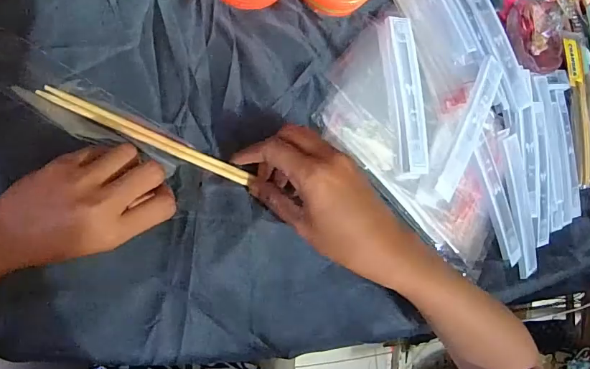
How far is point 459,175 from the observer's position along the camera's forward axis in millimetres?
420

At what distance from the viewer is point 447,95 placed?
1.441 feet

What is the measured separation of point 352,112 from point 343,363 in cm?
95.3

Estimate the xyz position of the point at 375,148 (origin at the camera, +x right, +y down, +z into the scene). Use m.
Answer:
(0.074, -0.030, 0.401)

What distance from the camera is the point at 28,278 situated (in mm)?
278

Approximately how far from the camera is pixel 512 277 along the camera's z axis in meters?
0.457

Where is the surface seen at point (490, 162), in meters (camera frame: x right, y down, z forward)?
(0.214, -0.015, 0.445)

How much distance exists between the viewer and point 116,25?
13.00 inches

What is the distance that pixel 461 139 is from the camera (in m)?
0.422

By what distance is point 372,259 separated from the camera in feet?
1.006

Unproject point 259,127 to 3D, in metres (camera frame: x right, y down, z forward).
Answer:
(-0.030, -0.048, 0.371)

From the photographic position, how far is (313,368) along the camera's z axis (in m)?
1.130

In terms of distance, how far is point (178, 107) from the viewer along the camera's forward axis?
343 mm

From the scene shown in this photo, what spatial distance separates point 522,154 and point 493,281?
0.449 feet
